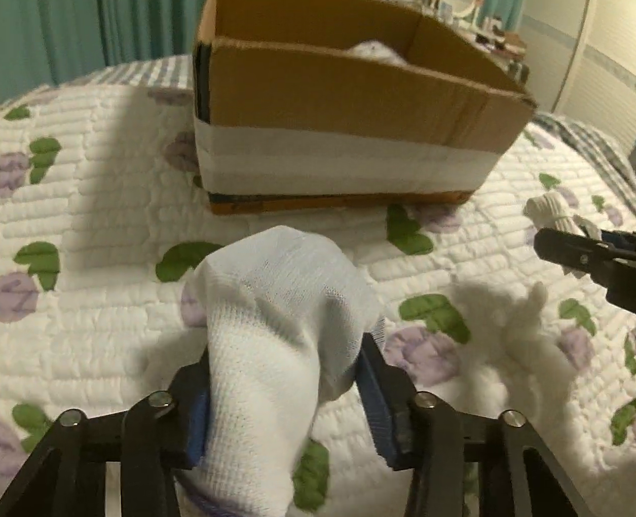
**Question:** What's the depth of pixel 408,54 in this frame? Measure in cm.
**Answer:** 28.5 centimeters

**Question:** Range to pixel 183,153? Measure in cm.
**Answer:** 20.5 centimeters

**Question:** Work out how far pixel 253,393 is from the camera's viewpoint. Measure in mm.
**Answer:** 83 millimeters

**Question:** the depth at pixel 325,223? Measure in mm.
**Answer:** 209 millimeters

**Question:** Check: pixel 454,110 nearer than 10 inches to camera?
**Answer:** Yes

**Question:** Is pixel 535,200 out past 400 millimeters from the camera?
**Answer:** No

